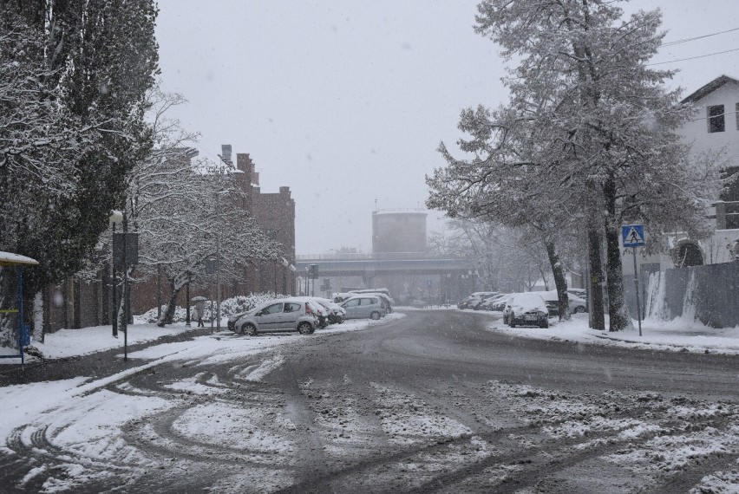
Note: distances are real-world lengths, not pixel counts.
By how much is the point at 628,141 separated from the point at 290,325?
14895 mm

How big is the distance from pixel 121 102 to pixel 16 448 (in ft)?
41.6

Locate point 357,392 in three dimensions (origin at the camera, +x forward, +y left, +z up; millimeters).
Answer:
(10703, 173, -2150)

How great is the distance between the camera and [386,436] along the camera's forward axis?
723cm

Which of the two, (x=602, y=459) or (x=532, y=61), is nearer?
(x=602, y=459)

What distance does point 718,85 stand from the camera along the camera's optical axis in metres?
36.9

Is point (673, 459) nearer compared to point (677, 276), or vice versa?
point (673, 459)

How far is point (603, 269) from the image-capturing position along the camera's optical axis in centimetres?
2761

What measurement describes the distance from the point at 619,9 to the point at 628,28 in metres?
1.66

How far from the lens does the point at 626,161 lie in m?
22.7

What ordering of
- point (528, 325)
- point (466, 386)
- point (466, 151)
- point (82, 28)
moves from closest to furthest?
point (466, 386), point (82, 28), point (466, 151), point (528, 325)

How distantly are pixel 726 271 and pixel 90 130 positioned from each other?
1818 centimetres

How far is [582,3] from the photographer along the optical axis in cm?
2431

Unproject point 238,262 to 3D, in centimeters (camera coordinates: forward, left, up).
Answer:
(3441, 621, -72)

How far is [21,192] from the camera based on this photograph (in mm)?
15047

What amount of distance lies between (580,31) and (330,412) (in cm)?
1754

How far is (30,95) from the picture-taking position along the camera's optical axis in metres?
14.0

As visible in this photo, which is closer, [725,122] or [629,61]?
[629,61]

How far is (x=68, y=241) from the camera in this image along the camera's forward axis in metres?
16.7

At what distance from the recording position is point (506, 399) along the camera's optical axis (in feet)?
31.3

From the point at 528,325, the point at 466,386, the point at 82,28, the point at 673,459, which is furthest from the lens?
the point at 528,325

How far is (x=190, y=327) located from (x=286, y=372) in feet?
71.2

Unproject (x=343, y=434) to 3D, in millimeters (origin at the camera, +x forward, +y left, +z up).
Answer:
(7379, 261, -1916)
